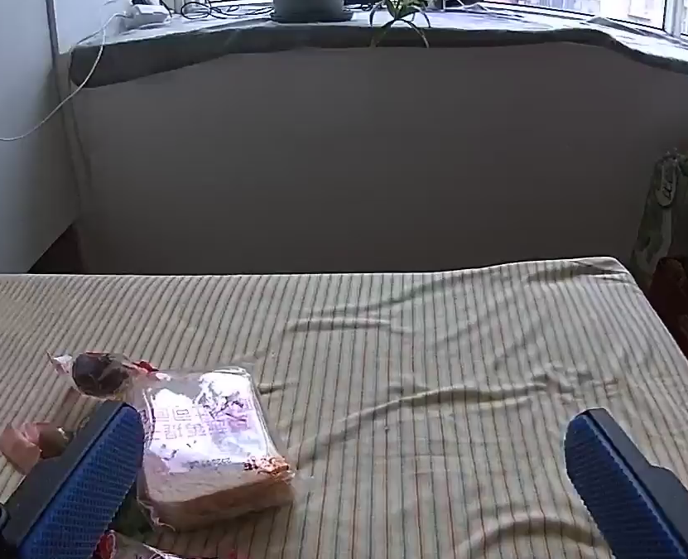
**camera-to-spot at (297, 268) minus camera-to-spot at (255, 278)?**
Around 456 mm.

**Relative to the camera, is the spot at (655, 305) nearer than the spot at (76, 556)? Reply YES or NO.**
NO.

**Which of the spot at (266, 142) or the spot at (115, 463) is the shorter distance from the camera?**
The spot at (115, 463).

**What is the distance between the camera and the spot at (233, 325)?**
Around 412 mm.

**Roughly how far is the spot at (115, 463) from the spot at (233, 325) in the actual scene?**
Around 325 mm.

